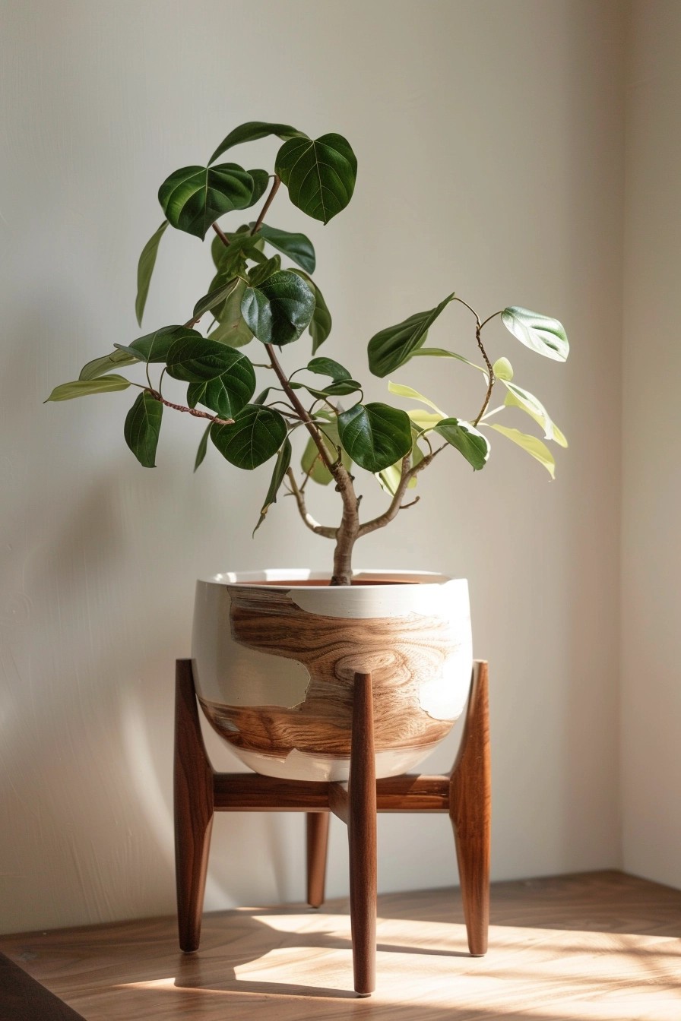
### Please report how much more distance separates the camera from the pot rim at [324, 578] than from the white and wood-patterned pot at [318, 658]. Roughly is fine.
0.2 m

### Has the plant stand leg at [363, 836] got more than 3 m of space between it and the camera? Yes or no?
no

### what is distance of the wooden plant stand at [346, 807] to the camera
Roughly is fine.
1.3 m

